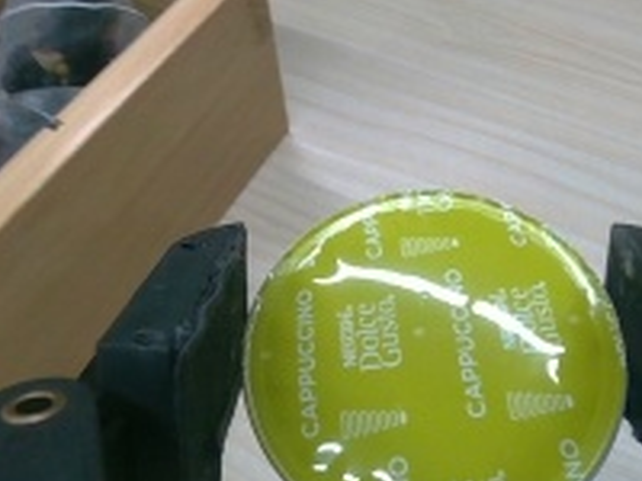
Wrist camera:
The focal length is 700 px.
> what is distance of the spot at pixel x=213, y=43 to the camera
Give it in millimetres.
206 mm
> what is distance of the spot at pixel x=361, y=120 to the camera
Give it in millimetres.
273 mm
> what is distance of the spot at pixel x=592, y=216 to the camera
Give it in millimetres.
238 mm
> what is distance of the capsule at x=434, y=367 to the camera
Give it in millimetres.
80 mm
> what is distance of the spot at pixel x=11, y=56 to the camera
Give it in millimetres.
207 mm
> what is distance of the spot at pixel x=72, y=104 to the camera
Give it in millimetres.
181 mm
